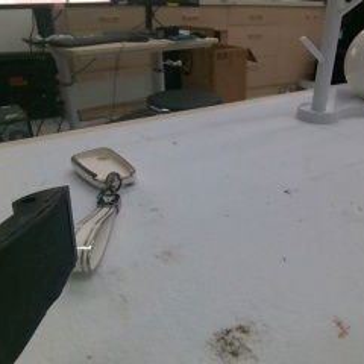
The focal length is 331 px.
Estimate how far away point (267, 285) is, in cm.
19.0
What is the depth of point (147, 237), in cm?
23.1
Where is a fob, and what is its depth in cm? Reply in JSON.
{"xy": [102, 167], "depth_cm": 30.5}
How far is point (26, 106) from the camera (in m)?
2.298
